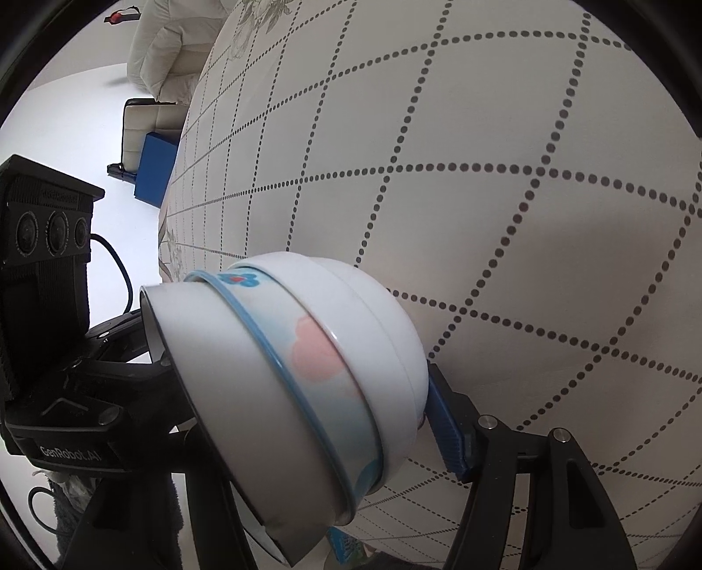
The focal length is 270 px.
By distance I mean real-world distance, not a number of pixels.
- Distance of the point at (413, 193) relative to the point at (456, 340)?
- Roughly 6.2cm.
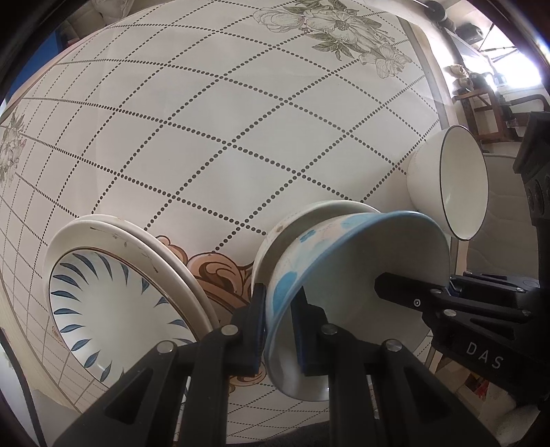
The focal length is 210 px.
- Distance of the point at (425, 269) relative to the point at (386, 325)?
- Roughly 5.4cm.
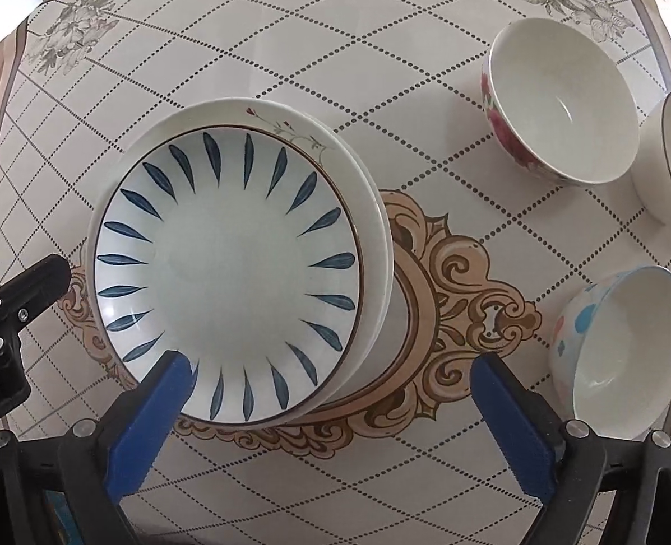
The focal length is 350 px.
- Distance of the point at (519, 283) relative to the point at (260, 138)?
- Roughly 19.0cm.
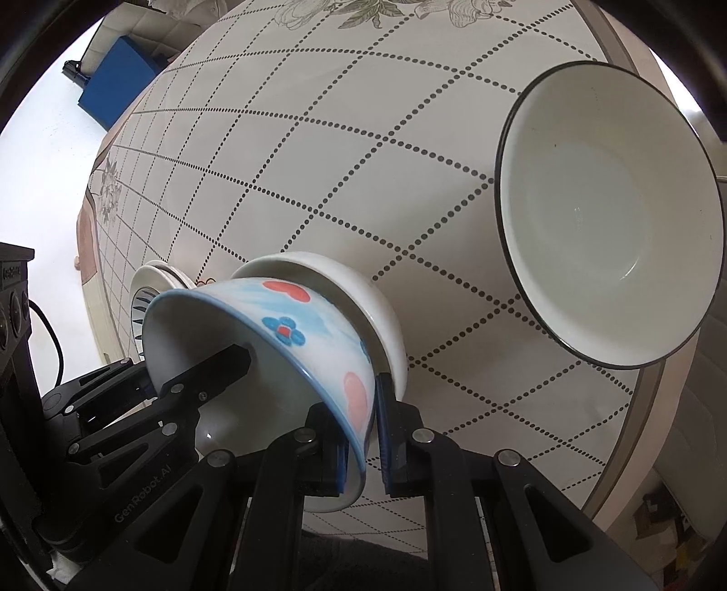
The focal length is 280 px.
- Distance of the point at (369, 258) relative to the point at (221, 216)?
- Roughly 13.6cm.
